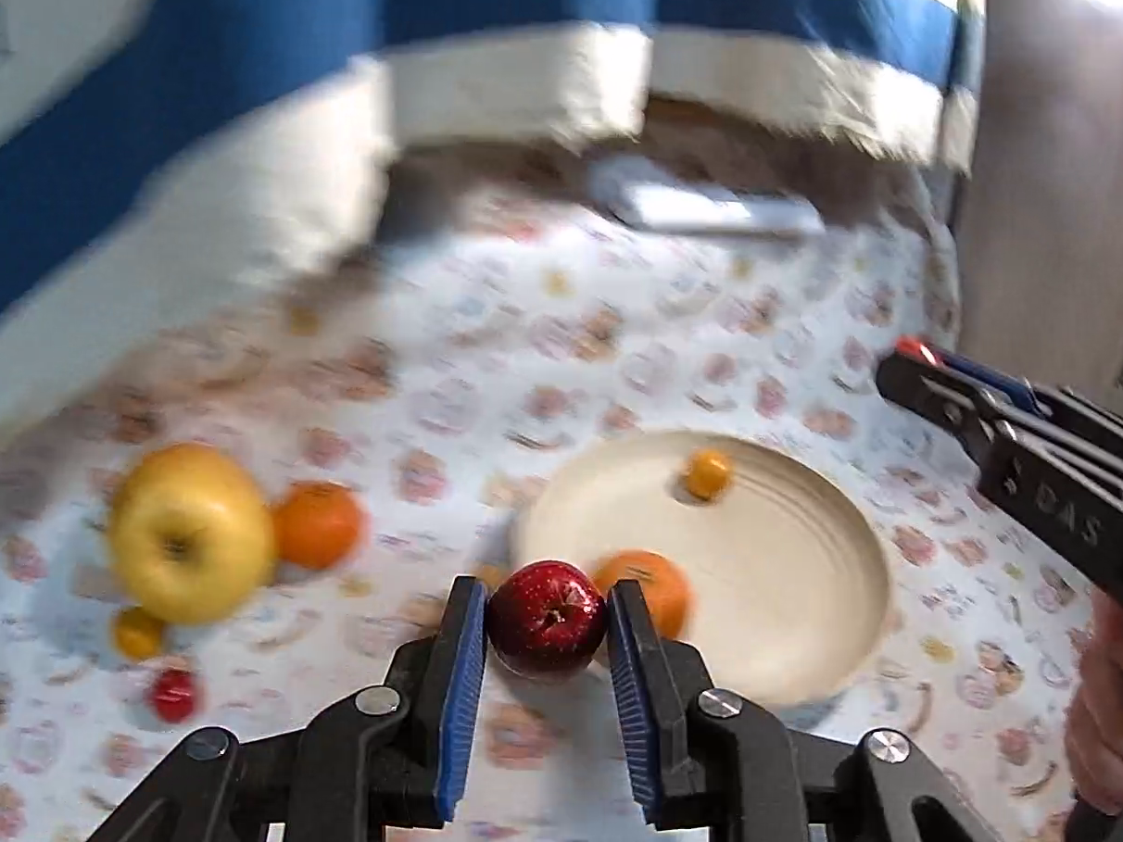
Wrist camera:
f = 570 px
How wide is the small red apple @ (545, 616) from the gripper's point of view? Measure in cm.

2.5

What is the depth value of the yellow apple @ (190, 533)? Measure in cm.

21.1

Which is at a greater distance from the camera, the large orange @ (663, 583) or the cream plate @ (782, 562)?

cream plate

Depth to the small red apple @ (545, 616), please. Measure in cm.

11.2

